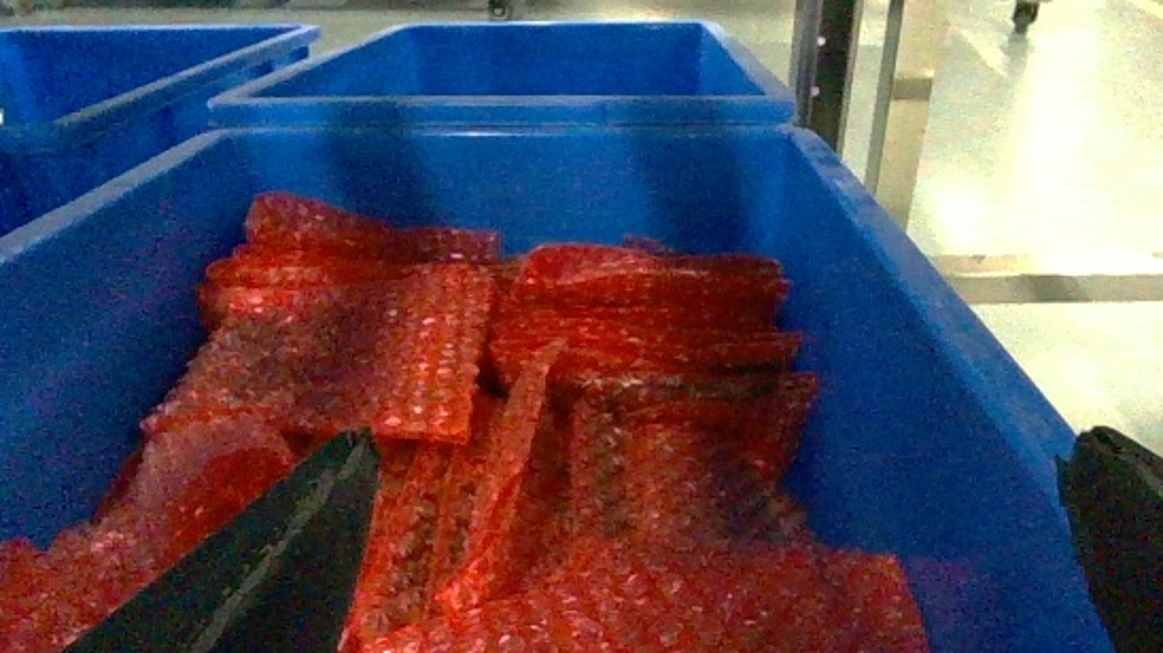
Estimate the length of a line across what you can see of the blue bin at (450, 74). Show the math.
True span ≈ 35.1 cm
Opposite edges: (266, 76), (771, 72)
Apparent span = √((771 − 266)² + (76 − 72)²) = 505 px
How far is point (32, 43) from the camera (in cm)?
90.8
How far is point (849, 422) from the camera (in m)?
0.34
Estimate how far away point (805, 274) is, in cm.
42.6
